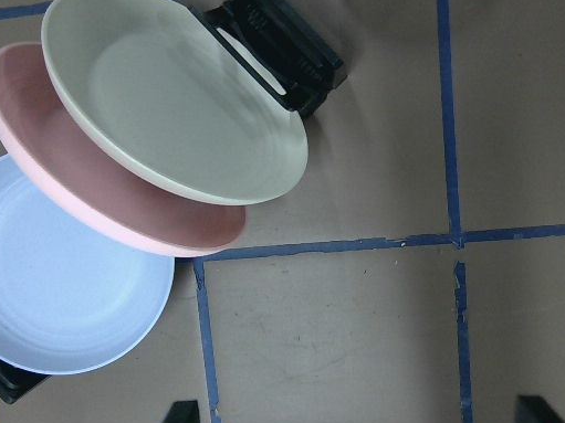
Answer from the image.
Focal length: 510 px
the spot at pixel (43, 187) z-depth	0.294 m
the spot at pixel (558, 158) observed depth	0.431 m
the spot at pixel (558, 158) / the spot at pixel (346, 150) distance	0.183 m
the spot at pixel (558, 236) z distance from camera	0.438 m
3D distance between the spot at pixel (558, 236) and the spot at pixel (4, 284)	0.500 m
distance camera to the spot at pixel (143, 13)	0.410 m
point-to-point distance the spot at pixel (43, 187)–the spot at pixel (342, 265)	0.265 m
